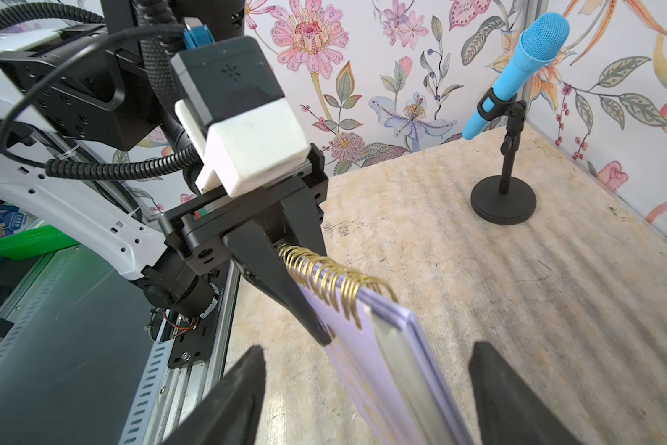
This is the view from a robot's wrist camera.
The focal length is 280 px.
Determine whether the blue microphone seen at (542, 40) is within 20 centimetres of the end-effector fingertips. no
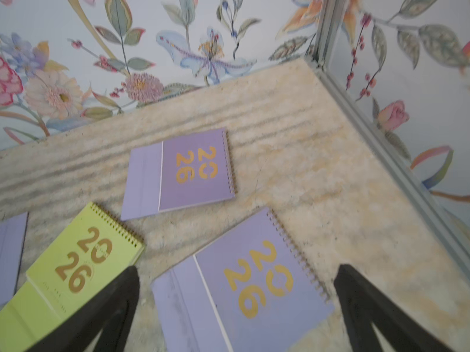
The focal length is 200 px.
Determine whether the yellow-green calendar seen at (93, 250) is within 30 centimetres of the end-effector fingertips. no
